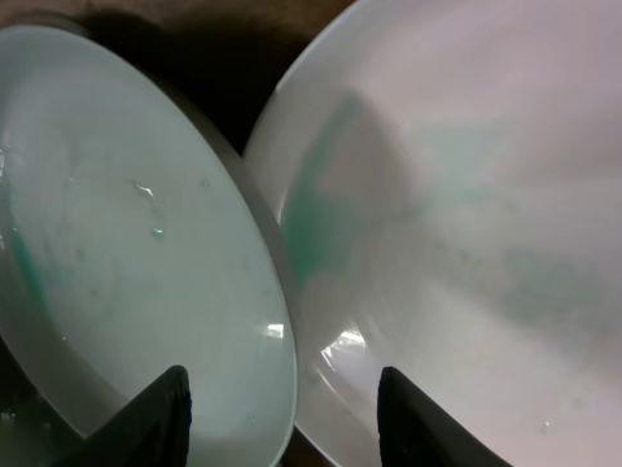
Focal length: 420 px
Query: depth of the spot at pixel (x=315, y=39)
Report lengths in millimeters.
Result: Looks like 124 millimeters.
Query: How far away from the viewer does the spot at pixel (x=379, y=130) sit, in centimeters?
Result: It's 13.6 centimeters away.
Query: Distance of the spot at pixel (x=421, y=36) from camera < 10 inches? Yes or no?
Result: yes
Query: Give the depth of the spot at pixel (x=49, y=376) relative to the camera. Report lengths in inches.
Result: Maybe 8.5 inches.
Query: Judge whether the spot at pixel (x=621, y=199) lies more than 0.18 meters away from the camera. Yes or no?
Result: no
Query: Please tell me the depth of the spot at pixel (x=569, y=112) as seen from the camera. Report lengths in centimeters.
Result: 11.7 centimeters from the camera.
